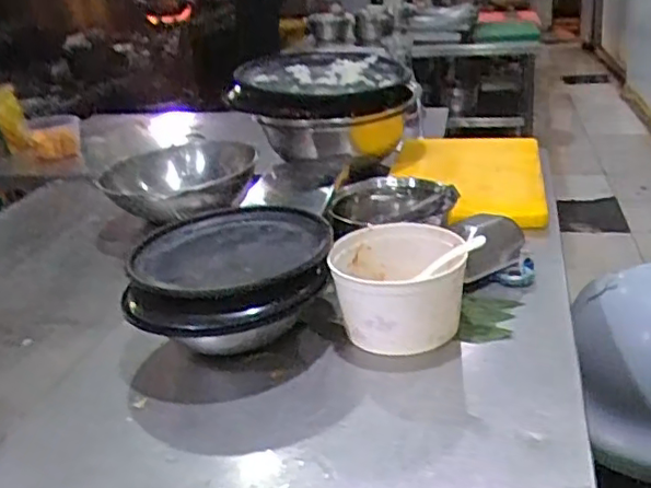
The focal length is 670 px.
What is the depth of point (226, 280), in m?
0.82
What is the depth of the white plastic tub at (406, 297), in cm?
85.0
